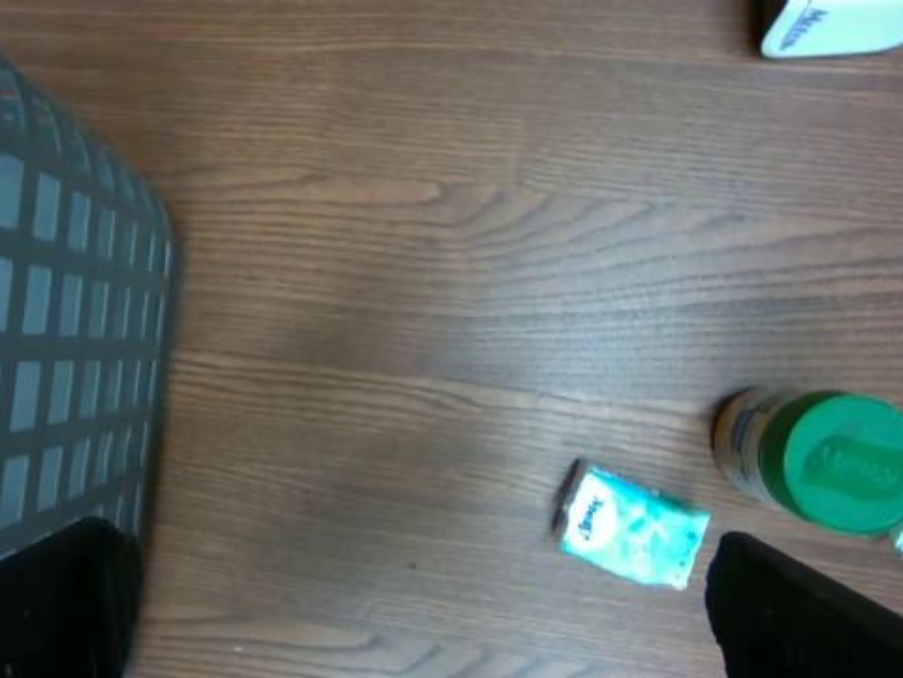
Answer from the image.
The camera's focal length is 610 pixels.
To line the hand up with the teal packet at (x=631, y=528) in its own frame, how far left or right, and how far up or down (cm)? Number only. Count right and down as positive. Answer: [12.0, 17.4]
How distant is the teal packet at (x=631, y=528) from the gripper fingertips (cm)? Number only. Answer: 28.5
